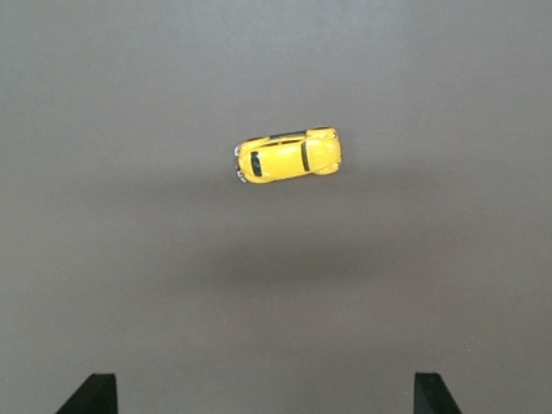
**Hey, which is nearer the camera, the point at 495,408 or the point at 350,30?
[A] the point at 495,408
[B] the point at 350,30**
[B]

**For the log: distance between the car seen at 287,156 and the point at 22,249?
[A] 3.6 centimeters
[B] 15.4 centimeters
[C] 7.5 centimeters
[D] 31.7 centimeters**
[D]

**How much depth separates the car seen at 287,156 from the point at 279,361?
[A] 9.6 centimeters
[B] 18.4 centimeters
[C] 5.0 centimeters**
[A]

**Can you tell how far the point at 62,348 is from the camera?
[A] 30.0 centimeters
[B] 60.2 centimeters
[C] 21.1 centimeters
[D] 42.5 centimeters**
[B]

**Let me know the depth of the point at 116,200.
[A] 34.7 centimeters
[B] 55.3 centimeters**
[B]

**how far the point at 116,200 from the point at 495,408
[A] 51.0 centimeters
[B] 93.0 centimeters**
[A]

